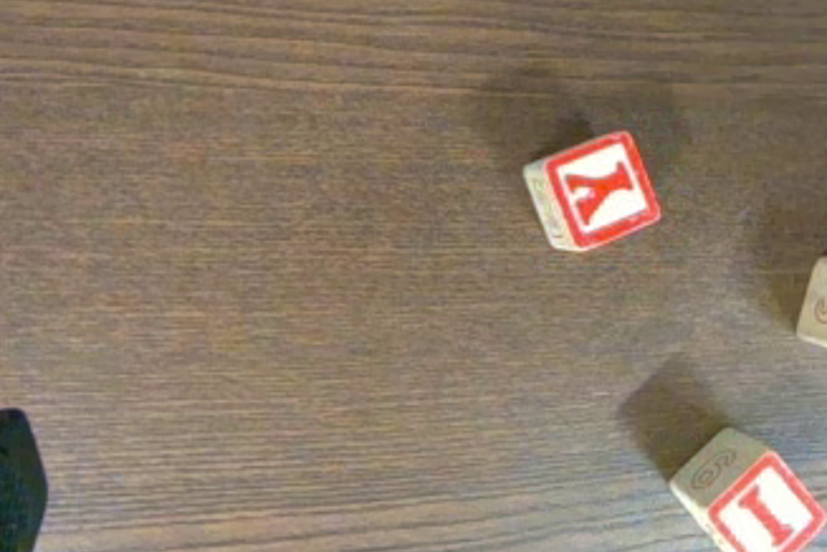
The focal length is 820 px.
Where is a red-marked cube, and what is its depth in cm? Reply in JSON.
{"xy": [590, 188], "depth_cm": 25.2}
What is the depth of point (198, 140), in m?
0.272
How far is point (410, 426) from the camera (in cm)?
27.3
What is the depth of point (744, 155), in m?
0.293
